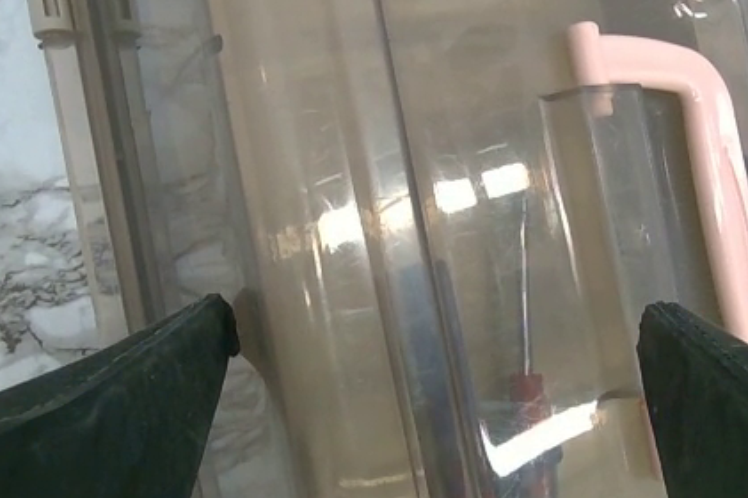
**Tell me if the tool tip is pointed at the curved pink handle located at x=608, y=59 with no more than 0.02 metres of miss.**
no

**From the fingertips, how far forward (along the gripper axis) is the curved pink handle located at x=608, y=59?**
2.9 inches

